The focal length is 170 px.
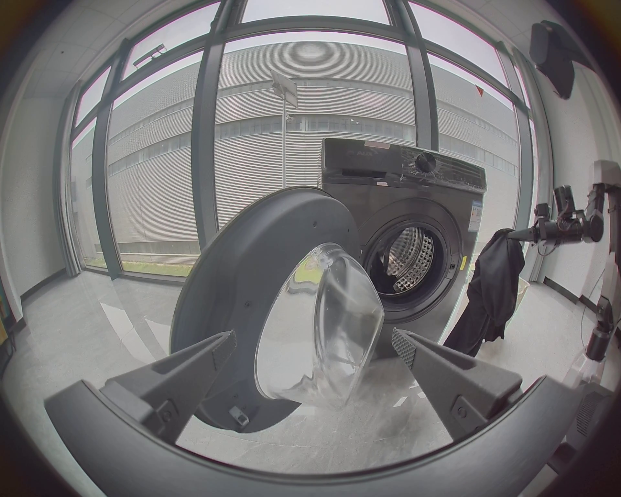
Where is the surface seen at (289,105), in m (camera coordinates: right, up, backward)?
(-0.135, 0.924, -0.887)

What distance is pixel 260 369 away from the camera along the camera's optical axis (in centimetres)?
16.9

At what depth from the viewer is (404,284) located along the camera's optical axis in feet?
2.40

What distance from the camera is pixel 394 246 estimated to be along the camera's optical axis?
78.5 cm

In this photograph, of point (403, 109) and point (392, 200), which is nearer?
point (392, 200)

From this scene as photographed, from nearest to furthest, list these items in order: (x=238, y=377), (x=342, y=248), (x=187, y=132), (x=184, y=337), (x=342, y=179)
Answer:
1. (x=184, y=337)
2. (x=238, y=377)
3. (x=342, y=248)
4. (x=342, y=179)
5. (x=187, y=132)

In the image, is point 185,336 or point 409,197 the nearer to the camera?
point 185,336

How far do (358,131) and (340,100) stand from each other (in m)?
0.25

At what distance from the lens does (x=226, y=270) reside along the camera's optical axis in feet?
0.42

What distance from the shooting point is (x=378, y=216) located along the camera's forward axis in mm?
444

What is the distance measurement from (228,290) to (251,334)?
0.196 ft

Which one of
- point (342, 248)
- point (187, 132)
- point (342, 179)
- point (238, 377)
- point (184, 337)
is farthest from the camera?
point (187, 132)

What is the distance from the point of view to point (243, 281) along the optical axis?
13.9 centimetres

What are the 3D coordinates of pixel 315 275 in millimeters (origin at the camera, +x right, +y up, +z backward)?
(8, -39, -231)

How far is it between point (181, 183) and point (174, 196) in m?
0.13

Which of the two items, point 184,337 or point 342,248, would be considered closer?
point 184,337

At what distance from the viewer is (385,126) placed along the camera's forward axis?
0.91 metres

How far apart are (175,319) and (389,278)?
2.782 ft

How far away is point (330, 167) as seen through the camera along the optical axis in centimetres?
39.4

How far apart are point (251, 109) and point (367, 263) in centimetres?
119.3

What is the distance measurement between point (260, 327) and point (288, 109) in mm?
1229

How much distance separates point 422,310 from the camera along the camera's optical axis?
546 millimetres

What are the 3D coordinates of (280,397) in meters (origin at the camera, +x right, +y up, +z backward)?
(-0.045, -0.229, -0.200)
